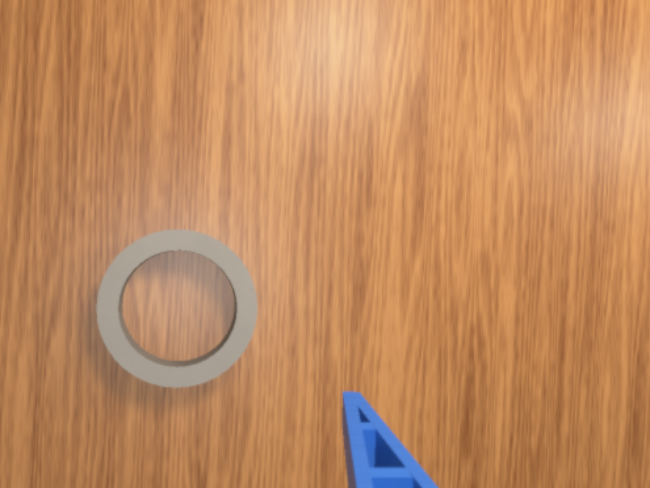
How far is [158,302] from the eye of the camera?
0.43 meters

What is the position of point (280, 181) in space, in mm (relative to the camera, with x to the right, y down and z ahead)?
(-31, -44, 446)

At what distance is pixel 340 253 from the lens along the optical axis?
17.86 inches

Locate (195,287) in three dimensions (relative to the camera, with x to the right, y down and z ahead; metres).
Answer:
(-0.089, 0.030, 0.432)

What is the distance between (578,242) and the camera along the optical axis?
1.614 feet

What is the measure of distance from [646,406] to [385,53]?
335mm

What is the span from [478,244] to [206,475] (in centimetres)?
25.6

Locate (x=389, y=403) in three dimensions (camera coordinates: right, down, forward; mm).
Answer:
(46, 115, 459)

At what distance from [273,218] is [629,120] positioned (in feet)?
0.93

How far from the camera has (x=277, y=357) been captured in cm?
44.3

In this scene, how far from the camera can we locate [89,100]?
0.42 m

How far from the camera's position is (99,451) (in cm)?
41.7

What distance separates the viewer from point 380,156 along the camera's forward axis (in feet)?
1.51

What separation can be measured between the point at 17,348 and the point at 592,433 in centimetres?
42.2

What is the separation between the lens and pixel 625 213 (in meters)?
0.50

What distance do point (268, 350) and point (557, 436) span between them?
0.23 metres

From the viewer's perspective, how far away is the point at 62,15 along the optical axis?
0.42 meters

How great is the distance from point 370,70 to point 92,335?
10.54 inches
